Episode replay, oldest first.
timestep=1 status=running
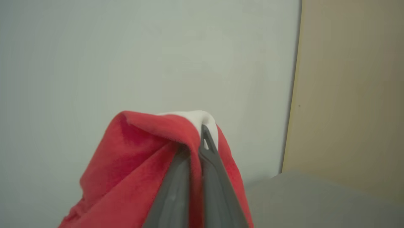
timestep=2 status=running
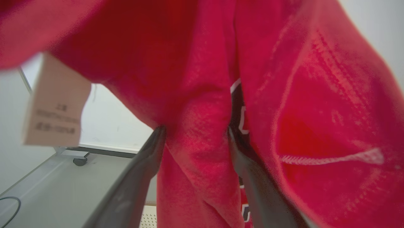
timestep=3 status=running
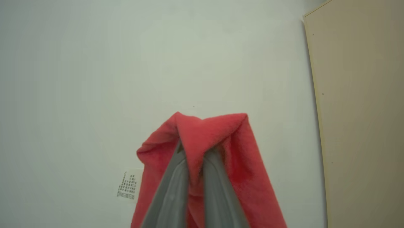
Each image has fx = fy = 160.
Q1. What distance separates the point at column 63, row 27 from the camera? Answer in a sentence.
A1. I'd estimate 431 mm.

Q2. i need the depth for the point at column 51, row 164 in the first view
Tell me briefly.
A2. About 294 mm.

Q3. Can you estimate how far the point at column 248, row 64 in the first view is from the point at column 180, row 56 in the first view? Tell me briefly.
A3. About 251 mm, straight-line.

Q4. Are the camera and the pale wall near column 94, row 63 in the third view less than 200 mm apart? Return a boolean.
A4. False

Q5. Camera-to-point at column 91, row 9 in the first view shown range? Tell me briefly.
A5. Somewhere near 288 mm.

